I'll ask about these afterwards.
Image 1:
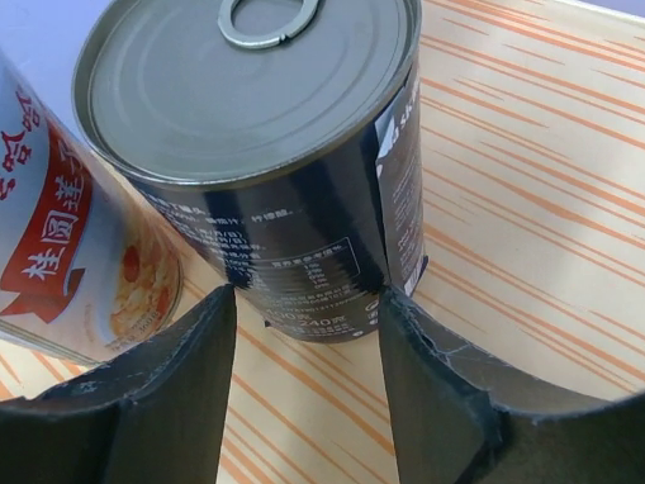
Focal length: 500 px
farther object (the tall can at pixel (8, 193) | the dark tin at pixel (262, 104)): The tall can.
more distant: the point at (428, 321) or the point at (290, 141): The point at (428, 321).
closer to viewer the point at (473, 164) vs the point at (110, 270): The point at (110, 270).
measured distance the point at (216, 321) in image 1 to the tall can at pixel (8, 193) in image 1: 2.2 inches.
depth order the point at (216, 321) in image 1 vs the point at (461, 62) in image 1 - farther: The point at (461, 62) in image 1.
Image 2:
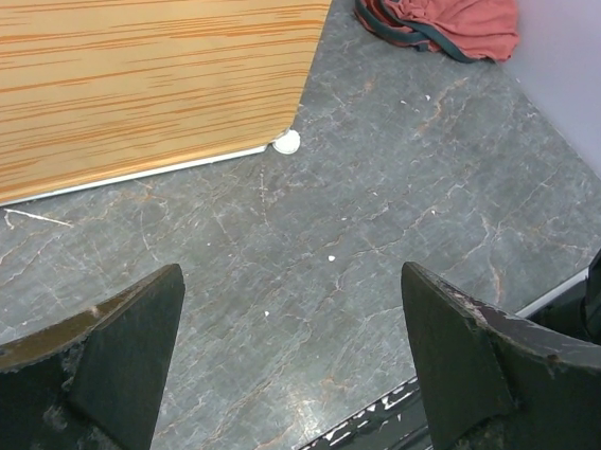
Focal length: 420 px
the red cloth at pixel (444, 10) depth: 26.9 inches.
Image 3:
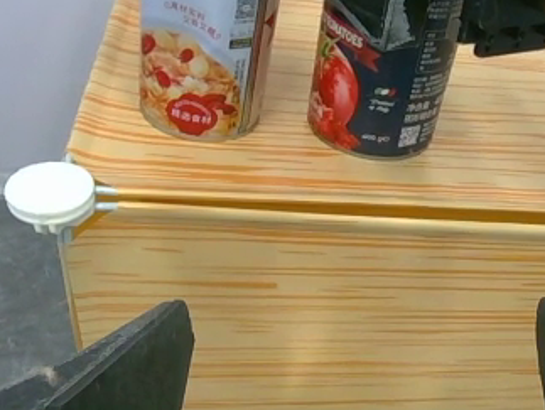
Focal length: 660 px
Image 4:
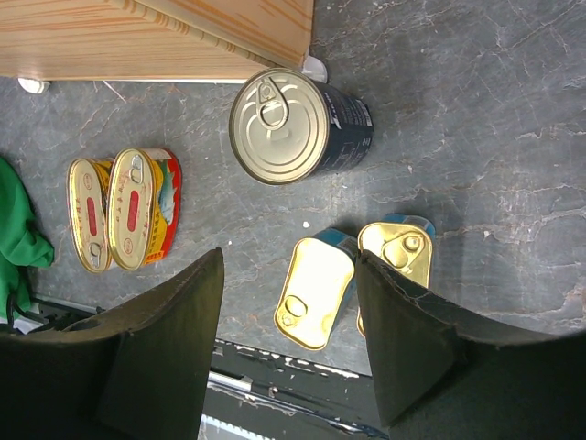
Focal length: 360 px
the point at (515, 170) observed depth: 10.4 inches.
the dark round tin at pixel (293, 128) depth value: 8.9 inches.
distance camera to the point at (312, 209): 13.6 inches.
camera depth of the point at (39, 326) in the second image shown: 14.6 inches.
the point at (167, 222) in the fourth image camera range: 16.2 inches.
